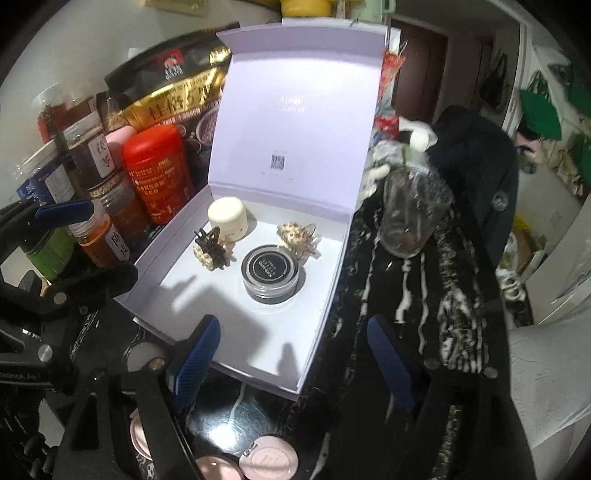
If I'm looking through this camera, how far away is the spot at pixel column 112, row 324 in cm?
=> 22.7
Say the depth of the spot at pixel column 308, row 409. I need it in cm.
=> 18.6
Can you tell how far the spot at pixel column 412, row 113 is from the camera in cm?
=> 290.8
